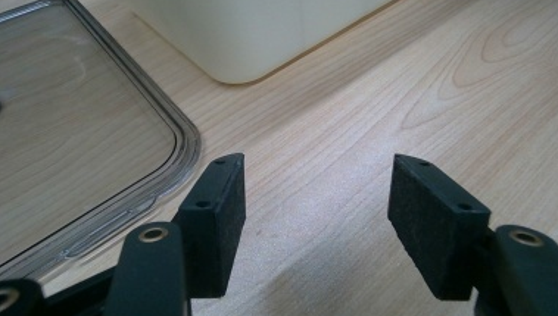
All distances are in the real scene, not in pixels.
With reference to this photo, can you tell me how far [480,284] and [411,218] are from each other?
0.023 m

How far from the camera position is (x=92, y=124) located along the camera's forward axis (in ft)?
0.633

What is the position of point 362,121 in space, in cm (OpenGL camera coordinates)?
(4.4, 1.9, -16.7)

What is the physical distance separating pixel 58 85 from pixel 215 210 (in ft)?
0.707

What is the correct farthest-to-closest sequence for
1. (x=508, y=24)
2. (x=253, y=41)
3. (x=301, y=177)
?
(x=508, y=24)
(x=253, y=41)
(x=301, y=177)

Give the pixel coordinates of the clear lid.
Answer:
(64, 153)

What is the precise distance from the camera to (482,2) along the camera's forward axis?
224mm

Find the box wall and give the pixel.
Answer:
[255,28]

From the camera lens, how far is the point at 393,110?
0.554 ft

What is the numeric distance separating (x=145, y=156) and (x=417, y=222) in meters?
0.139

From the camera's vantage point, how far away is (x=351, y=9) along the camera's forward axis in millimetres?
209

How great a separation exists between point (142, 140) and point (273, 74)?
3.44 inches

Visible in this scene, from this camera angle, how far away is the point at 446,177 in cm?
8.3

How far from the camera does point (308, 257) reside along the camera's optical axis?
12.6 centimetres

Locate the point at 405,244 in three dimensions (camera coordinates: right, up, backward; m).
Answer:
(0.037, -0.025, -0.091)

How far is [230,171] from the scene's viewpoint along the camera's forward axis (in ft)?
0.294

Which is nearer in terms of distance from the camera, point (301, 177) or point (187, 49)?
point (301, 177)

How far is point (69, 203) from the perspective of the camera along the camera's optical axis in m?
0.158

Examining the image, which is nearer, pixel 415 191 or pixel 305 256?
pixel 415 191
